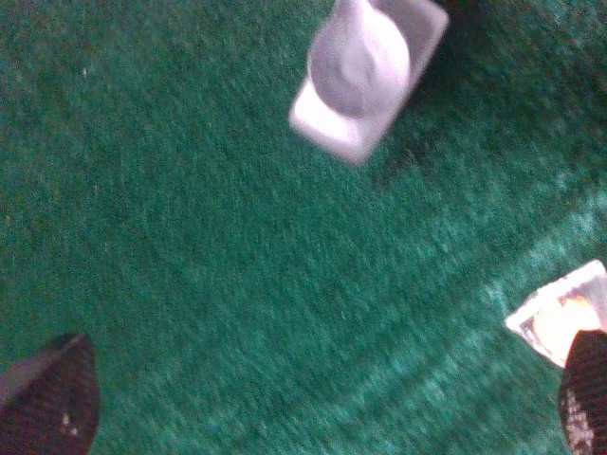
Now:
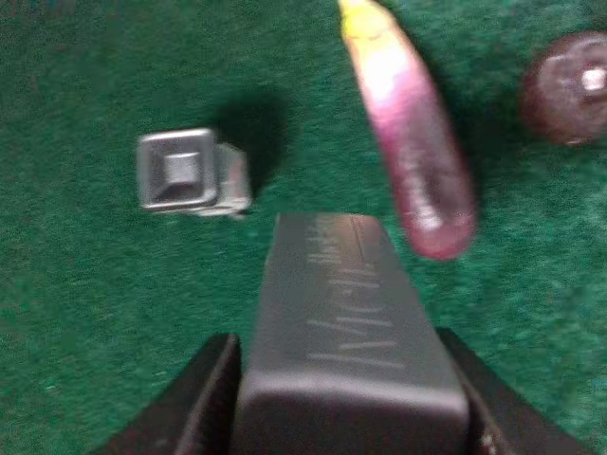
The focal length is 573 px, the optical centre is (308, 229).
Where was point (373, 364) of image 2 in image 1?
moved
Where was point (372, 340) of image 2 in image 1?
moved
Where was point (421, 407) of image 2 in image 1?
moved
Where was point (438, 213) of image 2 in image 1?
out of view
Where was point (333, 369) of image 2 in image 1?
out of view
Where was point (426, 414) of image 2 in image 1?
on the gripper
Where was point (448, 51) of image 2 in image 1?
out of view
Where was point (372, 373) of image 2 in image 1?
moved
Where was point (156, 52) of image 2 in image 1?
out of view
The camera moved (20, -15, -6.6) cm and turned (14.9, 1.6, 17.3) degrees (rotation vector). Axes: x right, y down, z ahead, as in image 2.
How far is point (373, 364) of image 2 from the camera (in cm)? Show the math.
In image 1: it moved, so can't triangulate
Depth ≈ 7.9 cm
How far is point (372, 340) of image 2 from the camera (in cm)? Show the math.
In image 1: it moved, so can't triangulate
Depth ≈ 8.6 cm
